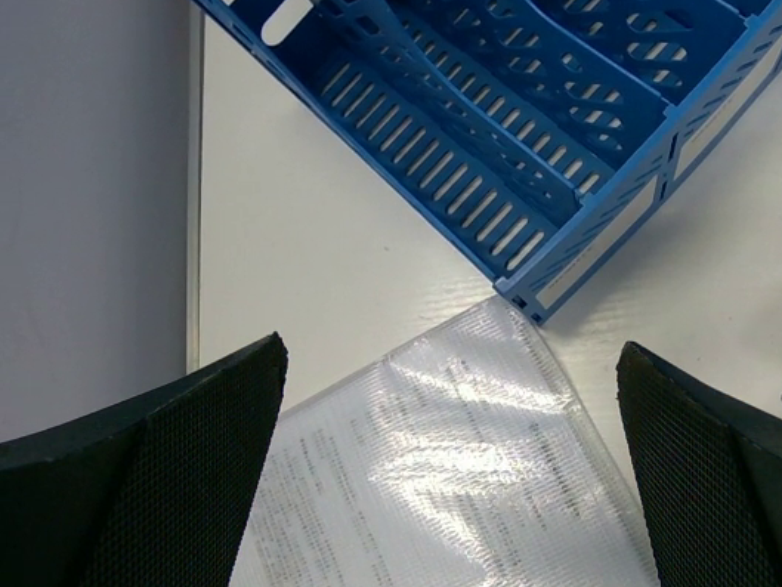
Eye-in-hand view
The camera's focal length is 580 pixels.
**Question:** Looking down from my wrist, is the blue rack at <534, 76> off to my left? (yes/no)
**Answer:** No

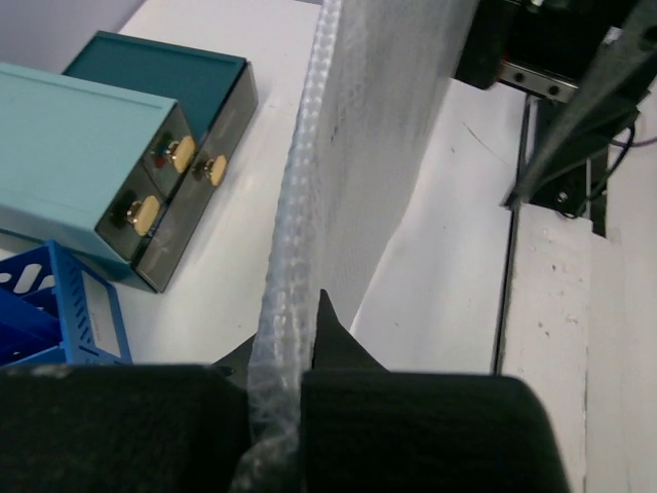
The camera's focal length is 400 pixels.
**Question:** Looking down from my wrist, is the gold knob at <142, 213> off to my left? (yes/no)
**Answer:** Yes

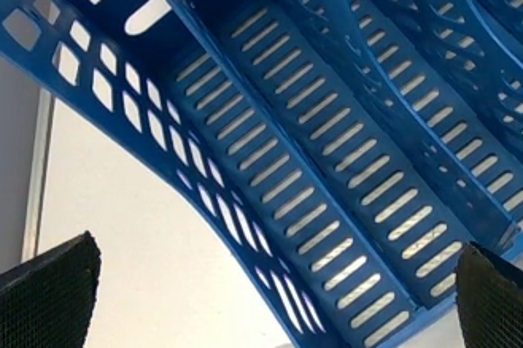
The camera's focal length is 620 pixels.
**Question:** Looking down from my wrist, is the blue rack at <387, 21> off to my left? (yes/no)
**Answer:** No

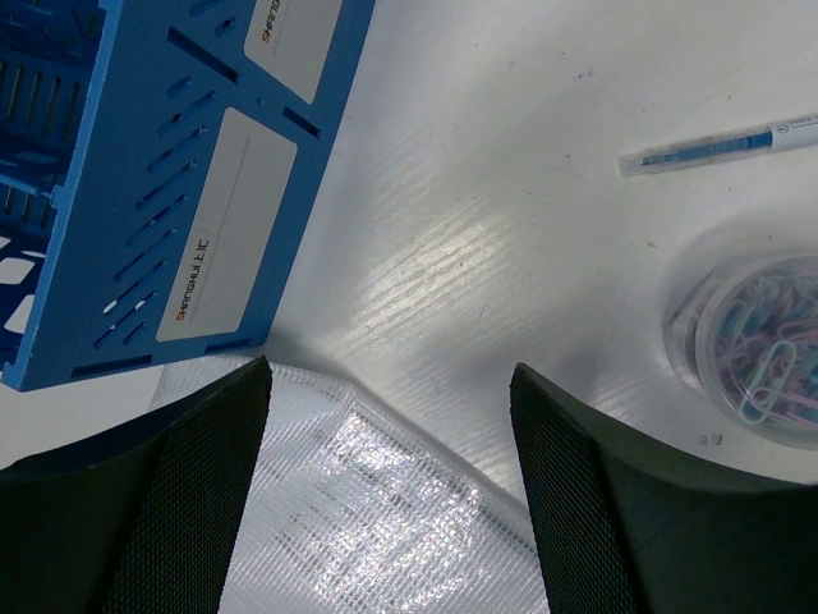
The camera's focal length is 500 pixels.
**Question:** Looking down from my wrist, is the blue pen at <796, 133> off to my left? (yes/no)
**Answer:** No

